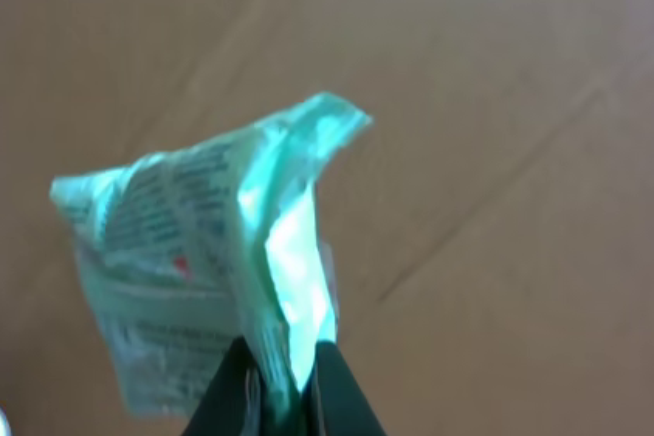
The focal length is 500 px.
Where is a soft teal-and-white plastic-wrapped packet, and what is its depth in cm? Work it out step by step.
Location: (191, 221)
Edges: (205, 142), (292, 414)
Size in the image = sqrt((292 - 205)^2 + (414 - 142)^2) = 286 px
True size: about 5.1 cm
Depth = focal length * true size / size in the image = 500 * 5.1 / 286 = 8.9 cm
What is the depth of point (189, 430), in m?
0.06
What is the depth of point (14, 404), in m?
0.29
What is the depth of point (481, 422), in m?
0.28
